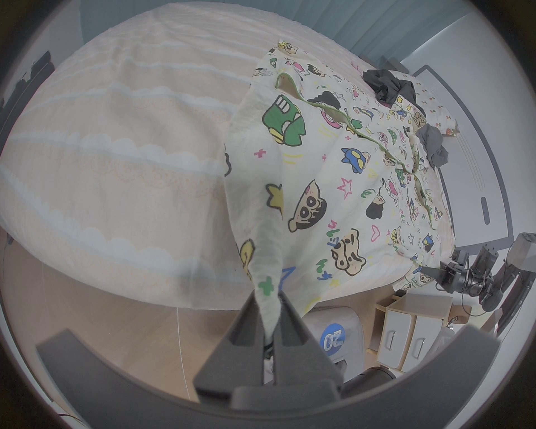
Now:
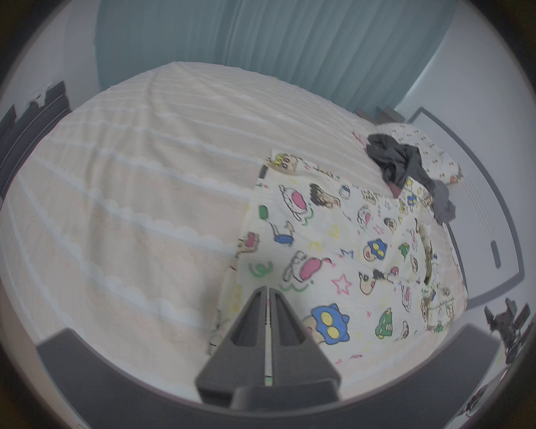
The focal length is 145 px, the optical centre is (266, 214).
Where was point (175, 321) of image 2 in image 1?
[195, 102]
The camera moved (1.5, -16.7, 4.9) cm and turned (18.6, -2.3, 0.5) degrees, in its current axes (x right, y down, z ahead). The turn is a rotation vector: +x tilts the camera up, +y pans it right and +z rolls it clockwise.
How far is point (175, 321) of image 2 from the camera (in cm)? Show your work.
Same point in image 1: (195, 102)
Lens distortion: too large to triangulate
Estimated depth: about 9.9 cm
